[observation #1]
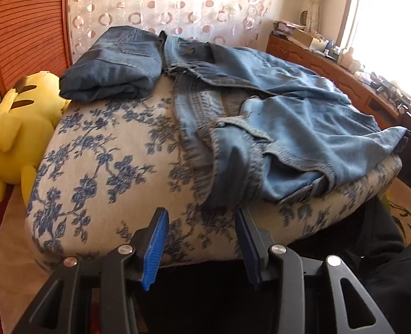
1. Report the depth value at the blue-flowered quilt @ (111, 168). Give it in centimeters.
16.8 cm.
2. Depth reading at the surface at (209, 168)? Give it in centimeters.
18.1 cm.
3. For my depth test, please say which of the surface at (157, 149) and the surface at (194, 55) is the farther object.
The surface at (194, 55).
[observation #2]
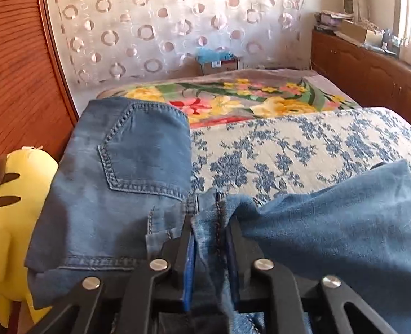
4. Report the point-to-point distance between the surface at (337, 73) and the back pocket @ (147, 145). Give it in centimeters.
199.2 cm.
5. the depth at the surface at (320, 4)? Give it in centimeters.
150.8 cm.
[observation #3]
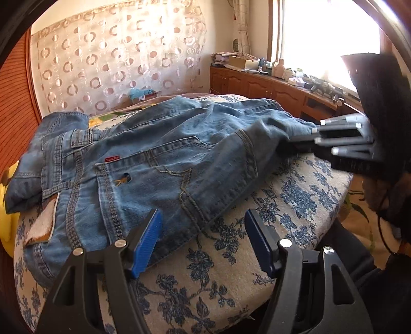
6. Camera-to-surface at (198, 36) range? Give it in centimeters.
153.9 cm.
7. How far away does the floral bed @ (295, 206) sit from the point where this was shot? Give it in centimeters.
17.1 cm.
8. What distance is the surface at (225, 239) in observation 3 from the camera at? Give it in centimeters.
14.2 cm.
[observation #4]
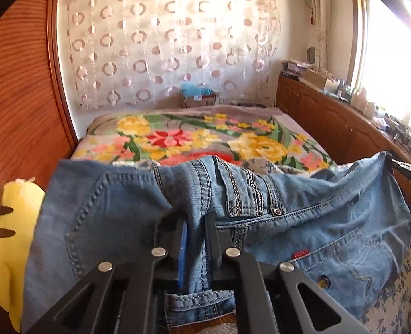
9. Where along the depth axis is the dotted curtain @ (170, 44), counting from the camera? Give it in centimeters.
136.7 cm.
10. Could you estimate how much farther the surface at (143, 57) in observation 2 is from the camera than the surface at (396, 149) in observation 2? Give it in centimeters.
142.0 cm.
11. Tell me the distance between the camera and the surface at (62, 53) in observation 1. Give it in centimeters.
73.8 cm.
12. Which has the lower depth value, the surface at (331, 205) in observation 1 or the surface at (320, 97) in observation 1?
The surface at (331, 205) in observation 1.
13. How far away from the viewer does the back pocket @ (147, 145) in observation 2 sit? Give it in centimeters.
25.5 cm.
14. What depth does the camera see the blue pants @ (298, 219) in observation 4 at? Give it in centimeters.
14.8 cm.
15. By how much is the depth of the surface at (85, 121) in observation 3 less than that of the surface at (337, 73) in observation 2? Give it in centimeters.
130.0 cm.
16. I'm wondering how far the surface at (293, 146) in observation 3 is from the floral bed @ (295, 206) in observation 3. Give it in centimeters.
7.6 cm.
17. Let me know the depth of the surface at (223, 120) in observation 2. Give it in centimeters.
90.3 cm.
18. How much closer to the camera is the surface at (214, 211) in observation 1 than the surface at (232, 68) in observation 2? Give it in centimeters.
153.5 cm.
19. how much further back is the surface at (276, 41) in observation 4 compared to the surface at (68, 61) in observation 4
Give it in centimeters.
38.1 cm.
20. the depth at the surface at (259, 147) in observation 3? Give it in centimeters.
15.2 cm.
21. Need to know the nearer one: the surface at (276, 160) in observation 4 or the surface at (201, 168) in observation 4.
The surface at (201, 168) in observation 4.
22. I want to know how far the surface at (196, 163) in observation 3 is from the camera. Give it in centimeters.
16.1 cm.
